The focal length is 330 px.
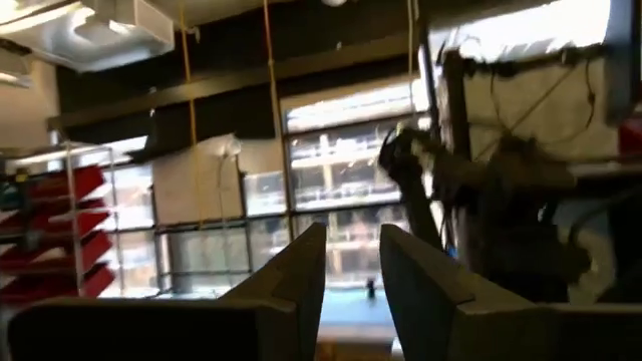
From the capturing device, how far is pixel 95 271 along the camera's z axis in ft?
10.848

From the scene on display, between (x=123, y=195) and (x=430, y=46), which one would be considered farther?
(x=123, y=195)

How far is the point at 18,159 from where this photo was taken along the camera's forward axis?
11.282ft

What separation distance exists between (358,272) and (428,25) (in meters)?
2.482

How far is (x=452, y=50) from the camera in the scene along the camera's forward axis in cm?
93.7

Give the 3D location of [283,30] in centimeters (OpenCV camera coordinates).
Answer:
(-40.7, -154.6, 326.0)

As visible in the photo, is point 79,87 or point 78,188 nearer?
point 78,188

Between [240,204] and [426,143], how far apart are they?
312.6 cm

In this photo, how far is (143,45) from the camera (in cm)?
347.3

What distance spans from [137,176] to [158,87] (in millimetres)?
1050

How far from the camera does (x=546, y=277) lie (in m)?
0.270

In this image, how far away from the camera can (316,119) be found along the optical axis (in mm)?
3359

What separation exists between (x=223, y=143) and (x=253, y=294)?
11.697ft

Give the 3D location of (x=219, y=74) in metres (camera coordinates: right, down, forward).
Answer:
(-1.117, -1.165, 3.454)

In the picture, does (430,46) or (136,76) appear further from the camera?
(136,76)

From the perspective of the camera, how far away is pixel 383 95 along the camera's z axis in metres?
3.209

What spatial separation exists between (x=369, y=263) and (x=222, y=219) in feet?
5.327

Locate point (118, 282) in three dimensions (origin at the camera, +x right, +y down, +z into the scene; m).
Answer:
(-2.313, 1.115, 3.627)

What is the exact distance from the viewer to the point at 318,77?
10.773 ft

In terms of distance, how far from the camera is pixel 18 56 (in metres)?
3.285

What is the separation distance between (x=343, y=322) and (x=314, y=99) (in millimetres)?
2119
